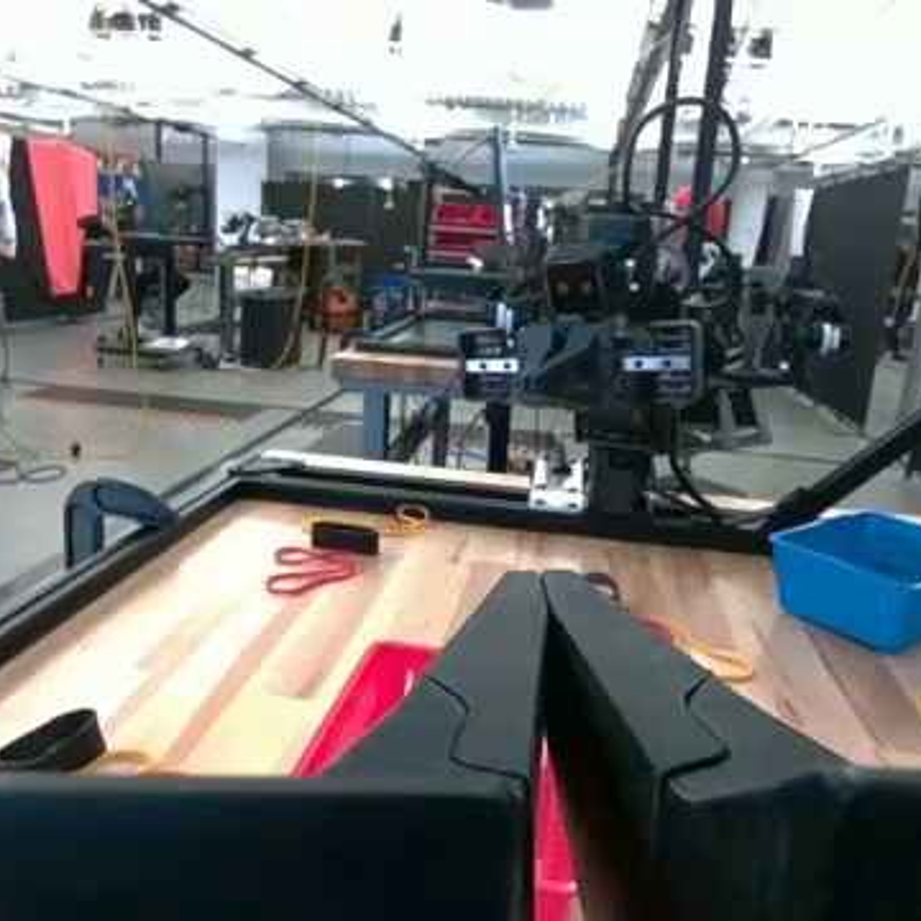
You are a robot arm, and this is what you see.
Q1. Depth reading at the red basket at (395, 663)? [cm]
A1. 41.1 cm

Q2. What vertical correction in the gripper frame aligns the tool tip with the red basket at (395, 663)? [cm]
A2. down 17.6 cm

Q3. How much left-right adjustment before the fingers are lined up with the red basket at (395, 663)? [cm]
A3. left 4.9 cm

